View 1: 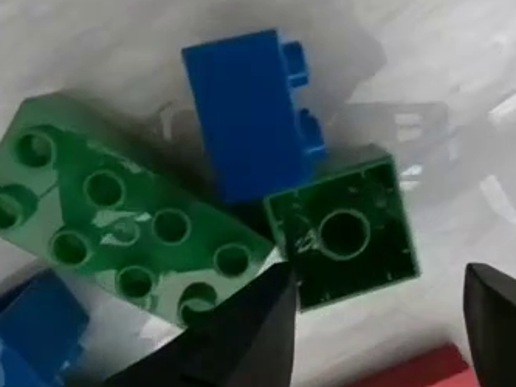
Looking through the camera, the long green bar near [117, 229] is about 119 mm away.
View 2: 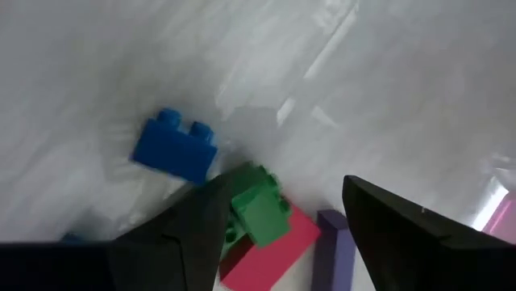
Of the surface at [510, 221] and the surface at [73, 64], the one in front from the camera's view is the surface at [73, 64].
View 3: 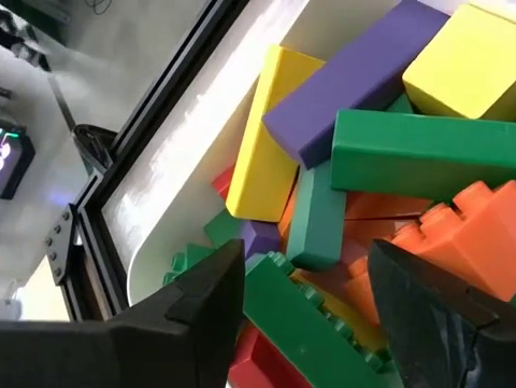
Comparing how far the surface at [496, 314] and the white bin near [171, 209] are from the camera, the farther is the white bin near [171, 209].
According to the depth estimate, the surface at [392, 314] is 85 mm from the camera.
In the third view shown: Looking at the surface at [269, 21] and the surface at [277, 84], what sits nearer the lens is the surface at [277, 84].
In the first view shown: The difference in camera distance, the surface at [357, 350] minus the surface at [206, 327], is 77 mm.
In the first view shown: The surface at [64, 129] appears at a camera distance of 115 mm.
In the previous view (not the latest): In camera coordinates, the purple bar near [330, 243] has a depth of 160 mm.
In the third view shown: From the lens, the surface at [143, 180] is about 332 mm away.
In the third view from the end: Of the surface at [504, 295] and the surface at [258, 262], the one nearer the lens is the surface at [504, 295].
